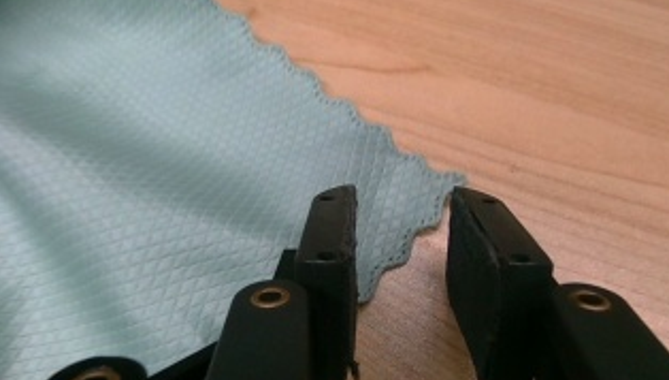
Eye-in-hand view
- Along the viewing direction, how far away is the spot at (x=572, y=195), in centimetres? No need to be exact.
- 12cm
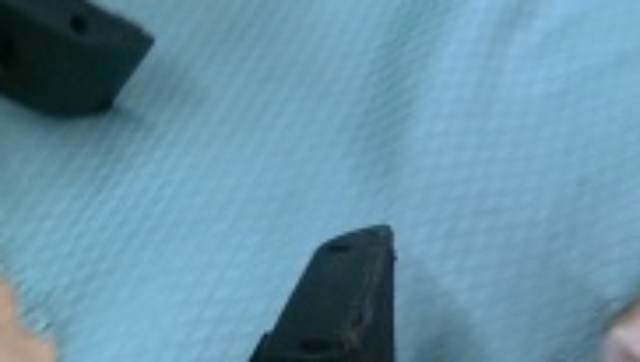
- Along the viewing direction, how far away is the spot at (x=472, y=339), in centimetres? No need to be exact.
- 11cm
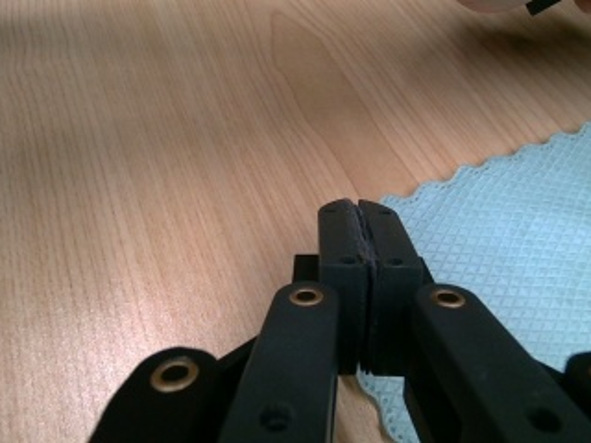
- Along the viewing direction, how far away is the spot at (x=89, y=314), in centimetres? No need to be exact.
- 10cm
